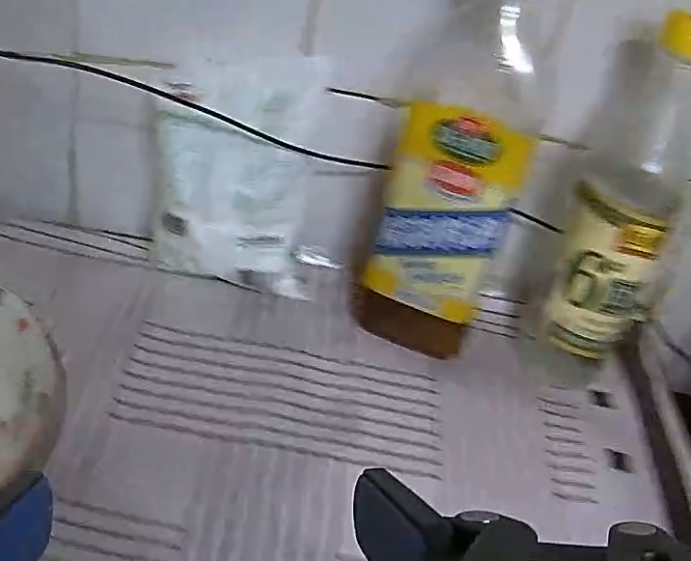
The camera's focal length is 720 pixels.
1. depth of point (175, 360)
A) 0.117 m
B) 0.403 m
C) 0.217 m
B
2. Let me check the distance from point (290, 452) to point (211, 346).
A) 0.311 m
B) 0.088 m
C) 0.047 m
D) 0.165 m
B
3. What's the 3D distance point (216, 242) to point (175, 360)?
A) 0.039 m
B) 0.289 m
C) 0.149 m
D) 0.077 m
D
